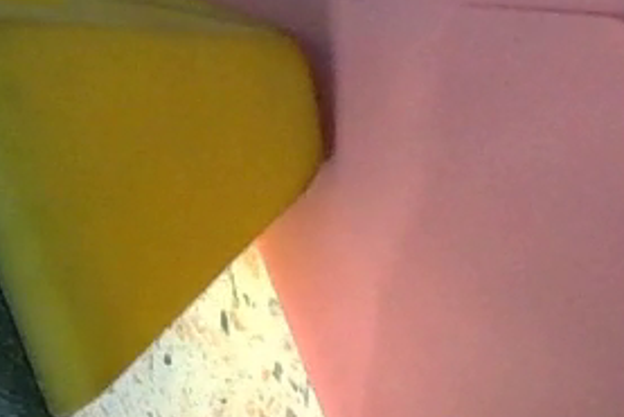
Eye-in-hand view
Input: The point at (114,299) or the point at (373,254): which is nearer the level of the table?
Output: point at (373,254)
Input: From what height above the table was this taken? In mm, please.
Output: 60
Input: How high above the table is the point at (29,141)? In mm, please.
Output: 35
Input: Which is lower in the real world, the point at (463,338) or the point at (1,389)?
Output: point at (463,338)
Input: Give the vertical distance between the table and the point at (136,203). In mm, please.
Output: 26
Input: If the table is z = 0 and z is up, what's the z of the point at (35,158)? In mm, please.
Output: 35
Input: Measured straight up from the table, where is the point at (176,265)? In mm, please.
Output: 22
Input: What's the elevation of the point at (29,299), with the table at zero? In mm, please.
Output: 35
